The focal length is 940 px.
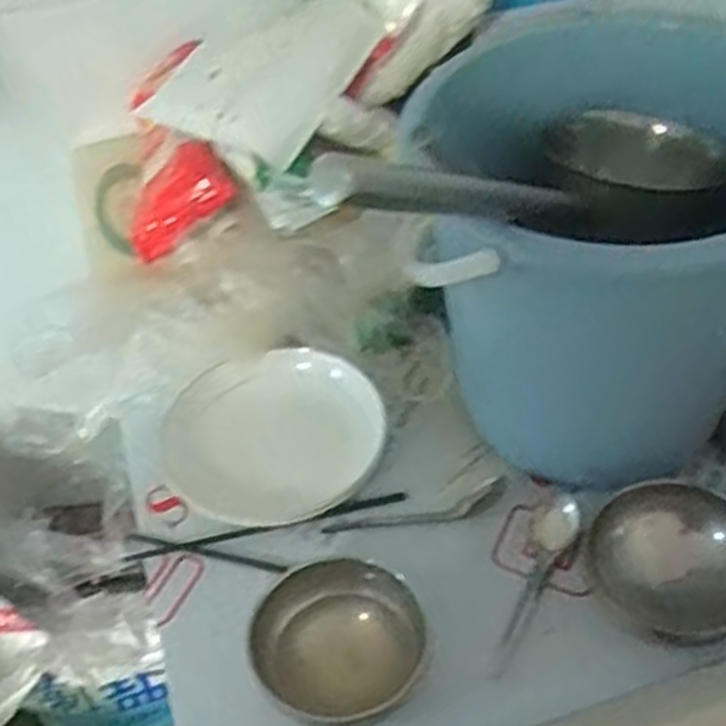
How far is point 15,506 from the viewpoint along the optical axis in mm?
1450

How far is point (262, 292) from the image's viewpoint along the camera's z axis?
902 millimetres

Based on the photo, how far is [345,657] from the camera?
2.352 feet

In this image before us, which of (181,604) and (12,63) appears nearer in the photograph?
(181,604)

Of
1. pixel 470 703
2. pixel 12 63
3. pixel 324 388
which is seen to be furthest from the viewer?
pixel 12 63

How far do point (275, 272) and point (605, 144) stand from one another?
1.040 feet

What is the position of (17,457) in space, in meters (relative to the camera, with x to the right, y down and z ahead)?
(-0.516, 0.143, 1.427)

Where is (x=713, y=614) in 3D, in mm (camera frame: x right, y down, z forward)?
(263, 189, 691)

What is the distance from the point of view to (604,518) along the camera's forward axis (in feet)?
2.475

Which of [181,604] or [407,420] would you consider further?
[407,420]

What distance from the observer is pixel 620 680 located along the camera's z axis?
677 millimetres

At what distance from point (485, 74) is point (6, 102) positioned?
2.311 ft

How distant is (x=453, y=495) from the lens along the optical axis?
854 millimetres

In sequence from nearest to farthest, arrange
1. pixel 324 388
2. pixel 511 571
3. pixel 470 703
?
1. pixel 470 703
2. pixel 511 571
3. pixel 324 388

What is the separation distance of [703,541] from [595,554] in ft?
0.275

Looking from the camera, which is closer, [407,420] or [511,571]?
[511,571]

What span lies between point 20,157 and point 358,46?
578mm

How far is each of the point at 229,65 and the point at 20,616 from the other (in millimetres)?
739

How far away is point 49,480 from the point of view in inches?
57.63

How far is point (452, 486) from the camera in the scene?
2.818 ft

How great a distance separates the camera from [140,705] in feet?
4.365

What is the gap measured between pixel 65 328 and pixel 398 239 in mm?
322

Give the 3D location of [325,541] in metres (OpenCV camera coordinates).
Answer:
(-0.033, 0.157, 0.826)
